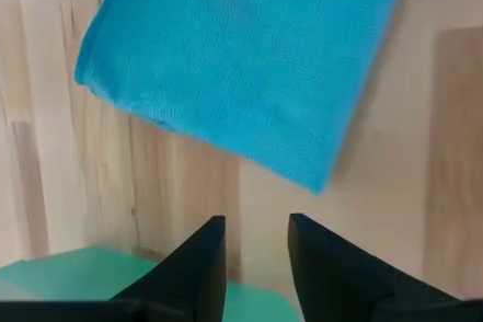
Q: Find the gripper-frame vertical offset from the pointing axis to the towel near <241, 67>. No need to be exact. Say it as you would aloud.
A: Four centimetres up
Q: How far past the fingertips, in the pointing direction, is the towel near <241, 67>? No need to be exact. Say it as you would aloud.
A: Eight centimetres
